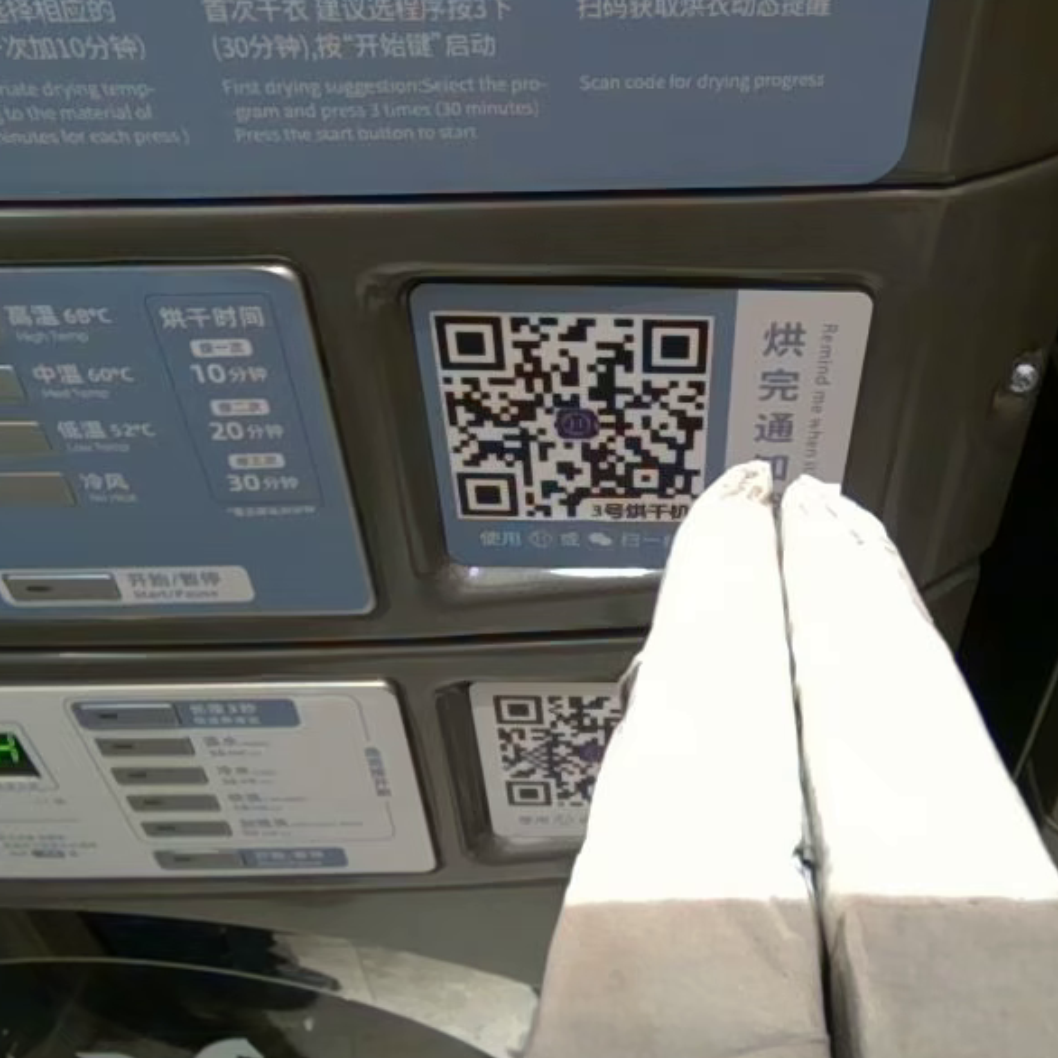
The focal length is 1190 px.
In terms of width, is the QR sticker larger than 0.033 m? Reply YES or NO.
YES
Vertical direction only, in the image: which way is the QR label from the QR sticker, up or down?
down
